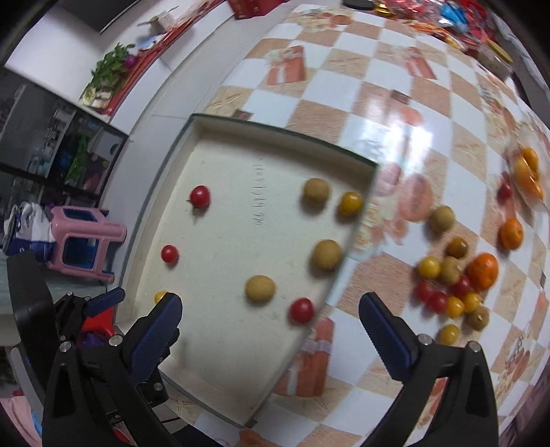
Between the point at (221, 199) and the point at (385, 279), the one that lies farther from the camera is the point at (221, 199).
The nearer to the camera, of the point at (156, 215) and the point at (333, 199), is the point at (333, 199).
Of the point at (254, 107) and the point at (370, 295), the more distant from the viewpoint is the point at (254, 107).
